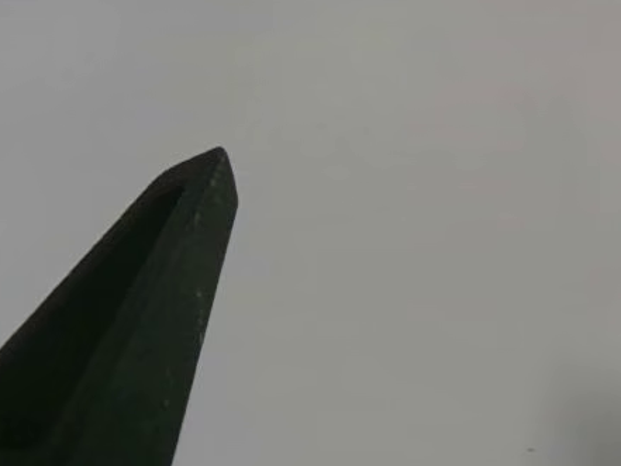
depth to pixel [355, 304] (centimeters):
22.6
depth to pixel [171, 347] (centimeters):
10.2
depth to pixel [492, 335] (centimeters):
21.0
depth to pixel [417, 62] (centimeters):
28.8
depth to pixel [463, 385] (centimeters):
20.3
